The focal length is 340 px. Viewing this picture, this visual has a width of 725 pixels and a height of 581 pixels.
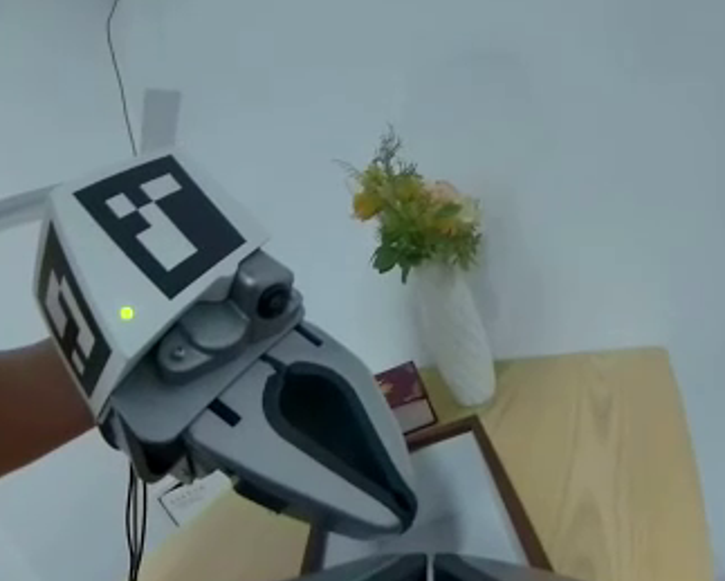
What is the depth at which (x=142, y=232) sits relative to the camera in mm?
119

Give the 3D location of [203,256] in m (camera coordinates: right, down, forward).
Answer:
(-0.061, -0.015, 0.132)

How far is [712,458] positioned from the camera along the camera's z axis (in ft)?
0.973

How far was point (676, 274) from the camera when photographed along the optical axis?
0.327 meters

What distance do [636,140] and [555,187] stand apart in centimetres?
11.9

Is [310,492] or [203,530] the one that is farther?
[203,530]

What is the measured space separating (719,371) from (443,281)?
1.319 feet

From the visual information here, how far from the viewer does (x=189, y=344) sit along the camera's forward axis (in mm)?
126

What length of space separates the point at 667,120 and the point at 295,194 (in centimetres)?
61.1

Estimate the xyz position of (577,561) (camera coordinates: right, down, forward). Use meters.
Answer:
(0.139, 0.172, 0.144)

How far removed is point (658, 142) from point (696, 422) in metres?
0.390

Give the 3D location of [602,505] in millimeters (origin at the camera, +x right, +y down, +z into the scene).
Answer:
(179, 154, 177)

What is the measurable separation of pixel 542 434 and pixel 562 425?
0.025 m

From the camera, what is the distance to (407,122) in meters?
0.521

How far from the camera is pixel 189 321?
5.06 inches

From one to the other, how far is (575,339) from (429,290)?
0.763 ft

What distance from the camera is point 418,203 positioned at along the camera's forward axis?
35.7 centimetres

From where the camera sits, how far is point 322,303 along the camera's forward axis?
0.714 meters

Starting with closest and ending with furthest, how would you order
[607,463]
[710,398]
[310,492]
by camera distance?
1. [310,492]
2. [607,463]
3. [710,398]

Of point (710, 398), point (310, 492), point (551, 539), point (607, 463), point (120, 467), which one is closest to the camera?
point (310, 492)

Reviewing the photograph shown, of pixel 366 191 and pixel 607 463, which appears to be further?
pixel 366 191

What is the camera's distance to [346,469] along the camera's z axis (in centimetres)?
12.9

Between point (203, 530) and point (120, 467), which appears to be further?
point (120, 467)
